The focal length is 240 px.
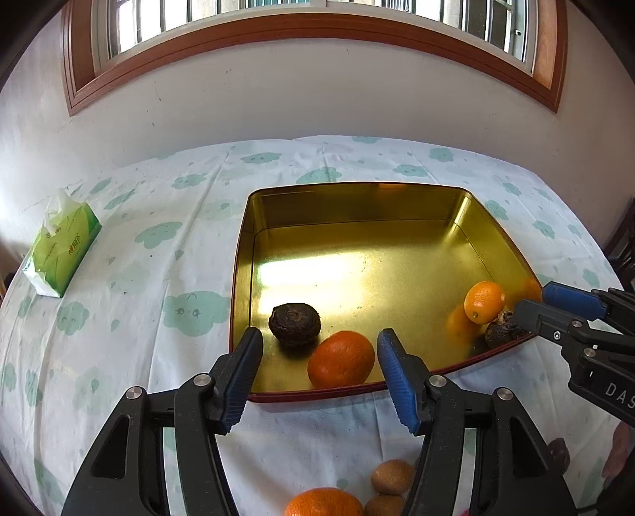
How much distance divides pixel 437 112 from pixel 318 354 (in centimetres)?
63.3

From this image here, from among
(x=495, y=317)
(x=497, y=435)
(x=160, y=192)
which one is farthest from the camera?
(x=160, y=192)

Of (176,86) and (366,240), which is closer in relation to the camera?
(366,240)

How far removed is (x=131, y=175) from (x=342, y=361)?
0.525 m

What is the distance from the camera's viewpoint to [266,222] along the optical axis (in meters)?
0.236

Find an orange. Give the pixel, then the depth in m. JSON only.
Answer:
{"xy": [341, 359], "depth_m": 0.128}

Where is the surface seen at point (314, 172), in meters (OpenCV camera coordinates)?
(-0.006, -0.137, 0.330)

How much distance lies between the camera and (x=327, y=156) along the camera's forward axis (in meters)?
0.364

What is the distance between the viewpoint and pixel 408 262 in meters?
0.221

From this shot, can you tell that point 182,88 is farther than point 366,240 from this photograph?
Yes

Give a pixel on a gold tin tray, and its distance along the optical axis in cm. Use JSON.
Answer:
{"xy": [357, 202], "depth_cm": 23.8}

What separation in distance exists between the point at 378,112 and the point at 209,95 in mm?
405

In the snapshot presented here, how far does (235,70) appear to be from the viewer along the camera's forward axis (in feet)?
1.280

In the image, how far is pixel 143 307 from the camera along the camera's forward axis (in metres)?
0.182

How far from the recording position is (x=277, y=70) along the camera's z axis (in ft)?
1.323

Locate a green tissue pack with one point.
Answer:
(59, 246)

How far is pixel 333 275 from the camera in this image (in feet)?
0.691

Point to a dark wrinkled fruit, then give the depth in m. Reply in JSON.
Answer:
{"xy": [295, 324], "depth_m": 0.155}

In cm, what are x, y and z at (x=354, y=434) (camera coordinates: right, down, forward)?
(2.2, 10.5, 12.8)

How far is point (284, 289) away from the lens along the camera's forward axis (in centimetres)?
20.0

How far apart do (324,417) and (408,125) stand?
2.044 ft
